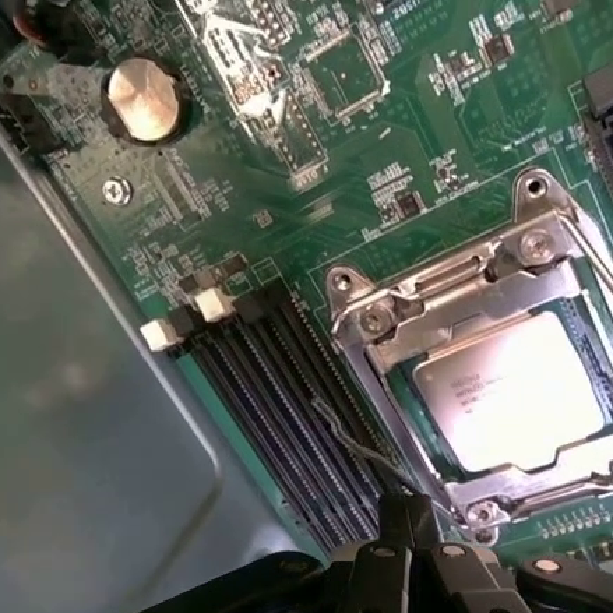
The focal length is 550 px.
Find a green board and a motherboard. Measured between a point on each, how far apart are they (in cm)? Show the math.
Green board: at (400, 105), depth ≈ 13.6 cm
Motherboard: at (331, 196), depth ≈ 14.7 cm
Offset in the image plane ≈ 2.6 cm
Depth offset = 14.7 - 13.6 = 1.1 cm
Straight-line distance = √(offset in the image plane² + depth offset²) = √(2.6² + 1.1²) = 2.8 cm
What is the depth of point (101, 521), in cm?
13.4
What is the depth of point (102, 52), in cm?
14.3
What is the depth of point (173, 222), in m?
0.158
